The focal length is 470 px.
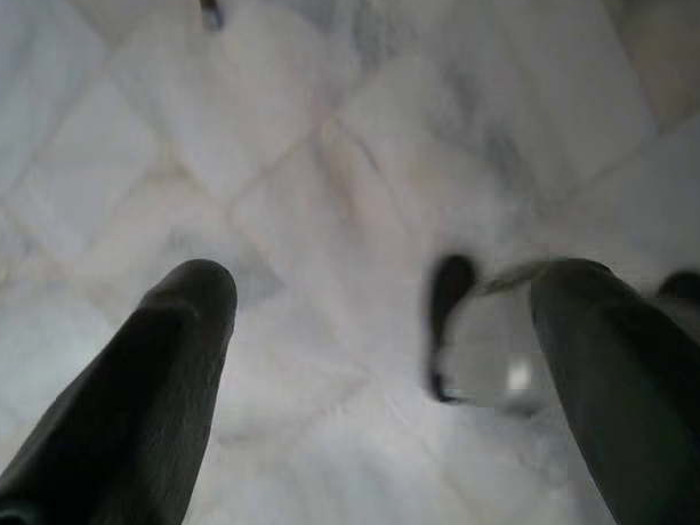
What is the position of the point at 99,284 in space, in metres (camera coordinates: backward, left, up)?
(-0.679, 0.369, -0.032)

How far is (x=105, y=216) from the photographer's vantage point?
2.179 feet

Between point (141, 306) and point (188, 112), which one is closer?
point (141, 306)

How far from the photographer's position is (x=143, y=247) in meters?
0.67

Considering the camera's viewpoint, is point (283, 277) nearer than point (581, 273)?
No

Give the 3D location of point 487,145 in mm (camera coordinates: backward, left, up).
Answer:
(-601, -180, 155)

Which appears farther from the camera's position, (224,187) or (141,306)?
(224,187)

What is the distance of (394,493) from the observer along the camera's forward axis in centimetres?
67.2

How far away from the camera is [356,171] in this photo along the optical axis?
0.62 metres

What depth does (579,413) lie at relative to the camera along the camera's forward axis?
81mm

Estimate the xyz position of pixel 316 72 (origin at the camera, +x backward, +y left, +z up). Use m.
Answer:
(-0.606, 0.043, 0.253)

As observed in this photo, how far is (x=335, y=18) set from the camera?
595 mm

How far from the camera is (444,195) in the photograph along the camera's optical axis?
0.61 m

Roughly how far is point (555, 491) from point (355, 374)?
1.098ft

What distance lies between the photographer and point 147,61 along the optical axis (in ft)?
2.04

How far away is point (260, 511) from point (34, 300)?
46.8 centimetres

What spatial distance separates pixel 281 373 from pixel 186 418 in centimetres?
61.4

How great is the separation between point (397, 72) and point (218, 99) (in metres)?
0.24

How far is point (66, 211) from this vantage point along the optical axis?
67.0 centimetres

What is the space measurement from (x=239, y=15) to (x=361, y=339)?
46.6 cm

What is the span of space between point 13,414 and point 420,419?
635 mm
